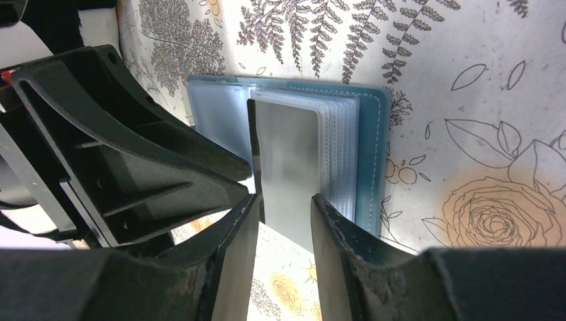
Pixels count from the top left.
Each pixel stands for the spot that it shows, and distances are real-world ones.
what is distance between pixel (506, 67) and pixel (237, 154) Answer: Just about 16.5 centimetres.
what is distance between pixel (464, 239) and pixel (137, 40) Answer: Just about 31.1 centimetres.
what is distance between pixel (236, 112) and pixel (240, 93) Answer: Just about 1.6 centimetres.
